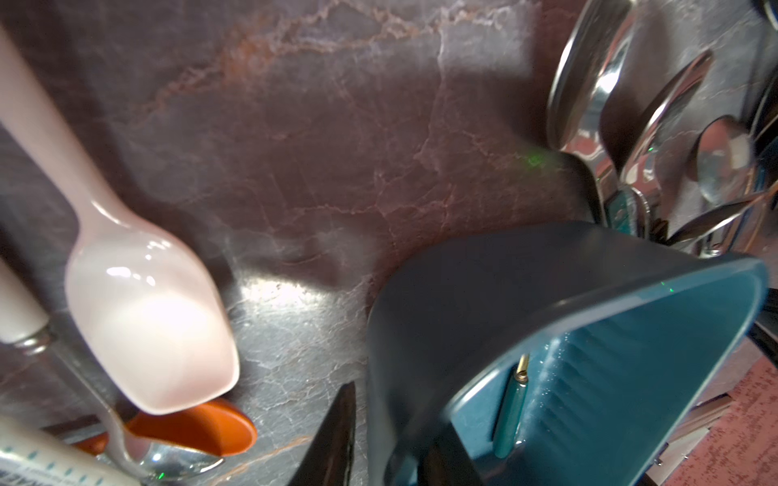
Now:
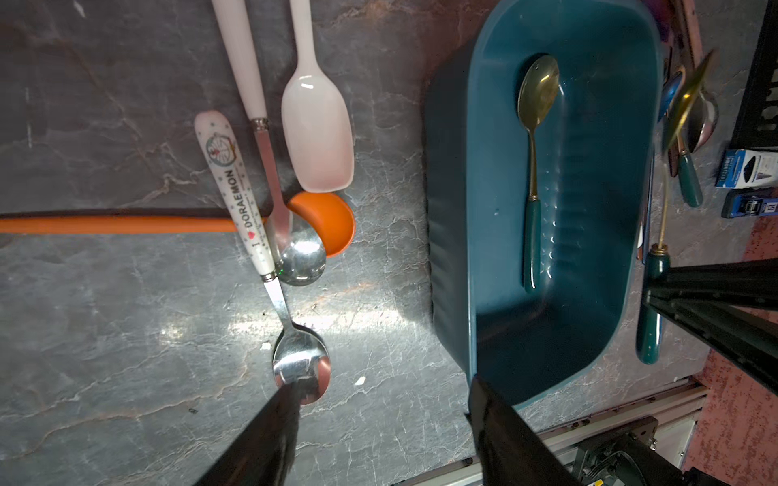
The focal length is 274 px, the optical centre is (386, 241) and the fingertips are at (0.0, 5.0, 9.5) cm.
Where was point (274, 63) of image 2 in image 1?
[39, 213]
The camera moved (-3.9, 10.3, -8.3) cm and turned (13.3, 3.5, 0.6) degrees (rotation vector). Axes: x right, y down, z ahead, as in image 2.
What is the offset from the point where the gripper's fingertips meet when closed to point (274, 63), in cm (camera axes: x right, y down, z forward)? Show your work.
Same point in image 1: (39, 213)
Lens distortion: small
Corrected for the turn = (39, 213) rotated by (-13.3, -3.5, -0.6) degrees = (-10, 281)
Disparity in x = -10 − 274 = -284 px
Pixels from centre = -10 − 386 = -396 px
Depth = (focal length × move right − pixels from centre × move ahead) ÷ disparity = (274 × (-3.9) − (-396) × (-8.3)) ÷ (-284) = (-1068.6 − 3286.8) ÷ (-284) = -4355.4 ÷ (-284) = 15.3 cm
Right of the camera ≈ -6.3 cm
Down from the camera ≈ -9.3 cm
Offset = (right, down, depth) − fingertips = (-6.3, -9.3, 15.3) − (0.0, 5.0, 9.5) = (-6.3, -14.3, 5.8) cm
Between the fingers? no
